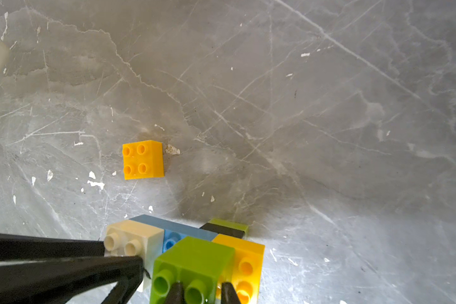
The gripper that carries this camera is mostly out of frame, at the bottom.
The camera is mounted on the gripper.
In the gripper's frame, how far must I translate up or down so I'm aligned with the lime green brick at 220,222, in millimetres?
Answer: Down 22 millimetres
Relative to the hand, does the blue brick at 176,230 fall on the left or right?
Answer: Left
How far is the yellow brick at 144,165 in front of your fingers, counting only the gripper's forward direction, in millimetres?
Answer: 99 millimetres
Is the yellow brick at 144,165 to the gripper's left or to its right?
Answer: Left
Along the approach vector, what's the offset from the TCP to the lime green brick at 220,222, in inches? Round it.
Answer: 3 inches
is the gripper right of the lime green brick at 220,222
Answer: No
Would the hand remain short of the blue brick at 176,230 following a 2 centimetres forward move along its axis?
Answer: Yes
